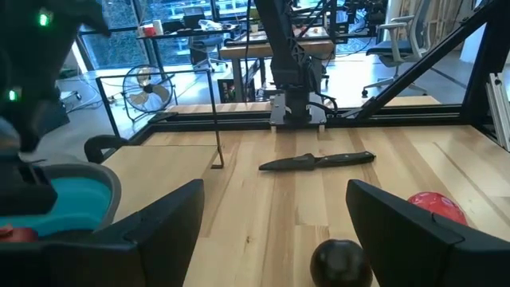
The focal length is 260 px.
To be in line with the knife, the fingertips should slide 72 mm right.
From where the picture was taken, the knife is about 454 mm away.
